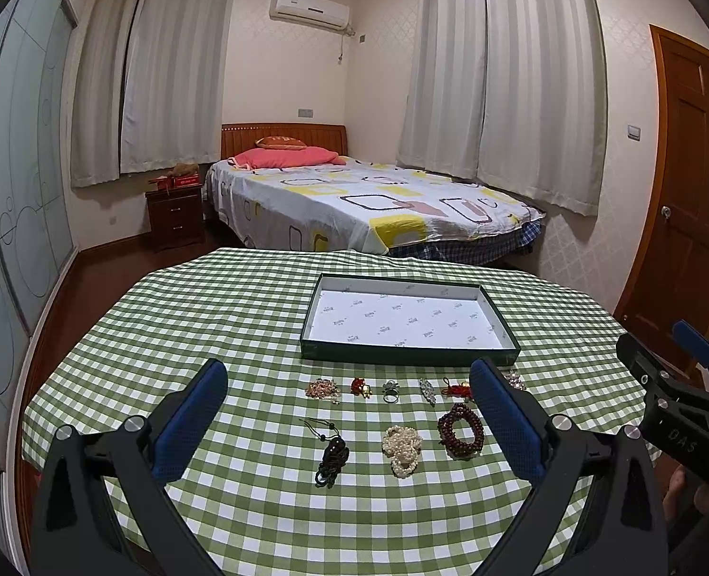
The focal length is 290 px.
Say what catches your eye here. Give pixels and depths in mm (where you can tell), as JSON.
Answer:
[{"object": "pearl bracelet", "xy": [401, 448]}, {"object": "ring", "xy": [391, 394]}, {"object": "green checked cloth", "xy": [236, 315], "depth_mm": 480}, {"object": "black cord necklace", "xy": [332, 455]}, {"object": "shallow green box", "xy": [409, 354], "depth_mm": 392}, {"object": "dark red bead bracelet", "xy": [459, 430]}]

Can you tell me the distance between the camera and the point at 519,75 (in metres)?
1.297

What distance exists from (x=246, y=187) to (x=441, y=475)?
1634 millimetres

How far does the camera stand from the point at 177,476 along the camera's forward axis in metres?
0.063

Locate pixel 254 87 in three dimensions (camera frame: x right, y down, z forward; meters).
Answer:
(-0.926, -1.859, 2.135)

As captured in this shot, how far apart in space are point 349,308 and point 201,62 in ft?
8.290

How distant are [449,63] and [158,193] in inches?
93.97

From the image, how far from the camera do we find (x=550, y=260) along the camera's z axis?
162.5 cm

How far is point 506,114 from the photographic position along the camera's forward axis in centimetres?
149.4

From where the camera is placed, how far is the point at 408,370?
397mm

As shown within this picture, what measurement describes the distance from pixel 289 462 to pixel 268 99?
2917 mm

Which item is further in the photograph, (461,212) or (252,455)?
(461,212)

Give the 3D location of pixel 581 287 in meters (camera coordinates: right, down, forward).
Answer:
(1.476, 0.008, 1.482)

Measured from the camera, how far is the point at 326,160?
7.567ft

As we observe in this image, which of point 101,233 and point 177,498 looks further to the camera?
point 101,233

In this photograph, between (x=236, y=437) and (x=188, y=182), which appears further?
(x=188, y=182)

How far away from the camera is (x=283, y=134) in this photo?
2474 mm

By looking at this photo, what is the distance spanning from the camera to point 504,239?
1.332 metres
